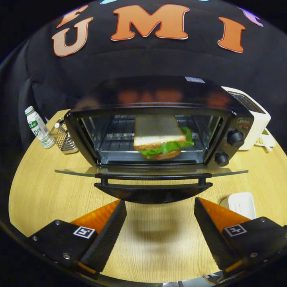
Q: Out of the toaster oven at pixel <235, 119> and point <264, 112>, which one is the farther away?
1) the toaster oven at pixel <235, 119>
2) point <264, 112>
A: 2
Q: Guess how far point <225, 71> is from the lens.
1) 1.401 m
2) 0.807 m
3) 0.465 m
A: 3
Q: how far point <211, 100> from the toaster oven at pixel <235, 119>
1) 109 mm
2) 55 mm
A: 2
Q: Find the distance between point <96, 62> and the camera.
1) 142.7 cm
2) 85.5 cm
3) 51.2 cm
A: 3
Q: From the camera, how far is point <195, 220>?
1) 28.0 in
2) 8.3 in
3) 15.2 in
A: 2
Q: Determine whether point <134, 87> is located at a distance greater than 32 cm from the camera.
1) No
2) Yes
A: 1
